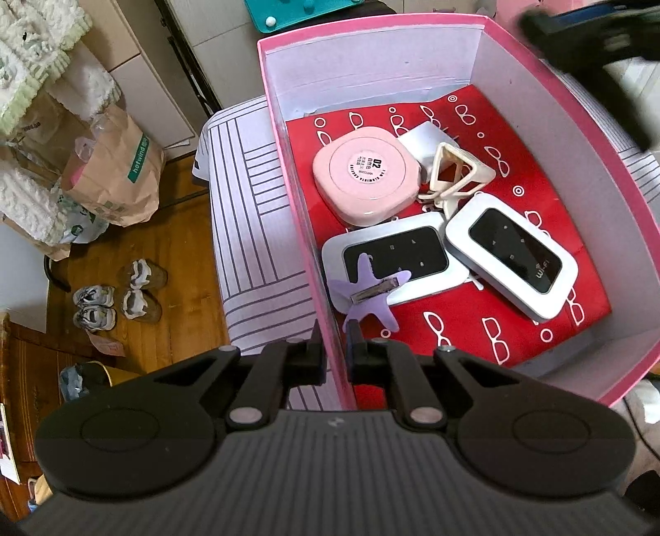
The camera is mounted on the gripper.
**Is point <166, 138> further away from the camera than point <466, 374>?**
Yes

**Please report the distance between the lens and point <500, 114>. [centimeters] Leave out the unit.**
24.5

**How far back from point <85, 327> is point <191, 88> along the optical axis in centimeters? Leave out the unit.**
15.4

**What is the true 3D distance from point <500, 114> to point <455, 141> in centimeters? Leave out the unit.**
7.4

